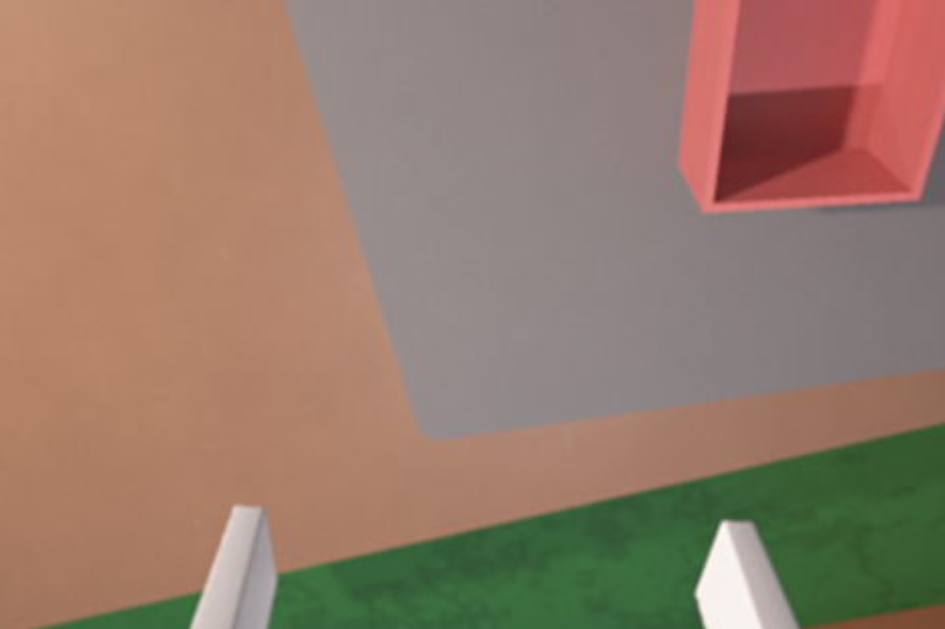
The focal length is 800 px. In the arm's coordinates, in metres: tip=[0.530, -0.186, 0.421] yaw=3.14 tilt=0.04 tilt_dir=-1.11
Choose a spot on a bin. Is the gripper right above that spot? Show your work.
Bin: pixel (816, 100)
Going straight down, the gripper lands at: (478, 36)
Error right in the picture ≈ 0.181 m
Error up in the picture ≈ -0.028 m
Picture right, in the arm's axes = (cos(yaw), sin(yaw)) = (cos(3.14), sin(3.14)) = (-1.000, 0.002)
Picture up, in the arm's axes = (-sin(yaw), cos(yaw)) = (-0.002, -1.000)
Move = error right · picture right + error up · picture up = 0.181 · (-1.000, 0.002) + (-0.028) · (-0.002, -1.000) = (-0.181, 0.028) m
Target = tip + move = (0.530, -0.186) + (-0.181, 0.028) = (0.349, -0.158) m
Length of the move = √((-0.181)² + 0.028²) = 0.183 m
Lined up (within 0.02 m)? 0.183 ≥ 0.02, so no
